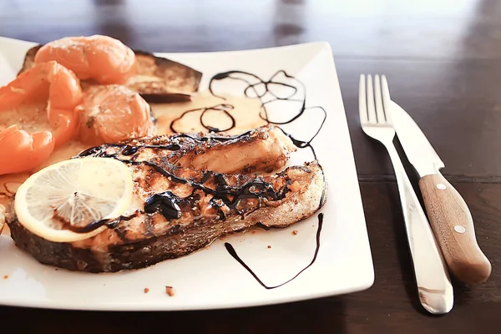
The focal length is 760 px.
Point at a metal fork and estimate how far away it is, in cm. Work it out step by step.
Position in the image: (408, 199)
Endpoints: (361, 74), (443, 311)
Size in the image = sqrt((443 - 361)**2 + (311 - 74)**2) = 251 px
Actual size ~ 15.0 cm
Distance = focal length * actual size / size in the image = 760 * 15.0 / 251 = 45.4 cm
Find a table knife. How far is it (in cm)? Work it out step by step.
Position in the image: (442, 203)
Endpoints: (393, 101), (478, 281)
Size in the image = sqrt((478 - 393)**2 + (281 - 101)**2) = 199 px
Actual size ~ 12.1 cm
Distance = focal length * actual size / size in the image = 760 * 12.1 / 199 = 46.2 cm
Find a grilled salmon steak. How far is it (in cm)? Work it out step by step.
Position in the image: (189, 199)
Endpoints: (18, 246), (314, 161)
Size in the image = sqrt((314 - 18)**2 + (246 - 161)**2) = 308 px
Actual size ~ 18.3 cm
Distance = focal length * actual size / size in the image = 760 * 18.3 / 308 = 45.2 cm
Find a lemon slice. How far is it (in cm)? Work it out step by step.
Position in the image: (73, 197)
Endpoints: (17, 215), (131, 179)
Size in the image = sqrt((131 - 17)**2 + (215 - 179)**2) = 120 px
Actual size ~ 6.9 cm
Distance = focal length * actual size / size in the image = 760 * 6.9 / 120 = 43.7 cm
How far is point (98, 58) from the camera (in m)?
0.574
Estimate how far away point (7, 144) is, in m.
0.497
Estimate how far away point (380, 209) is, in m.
0.490
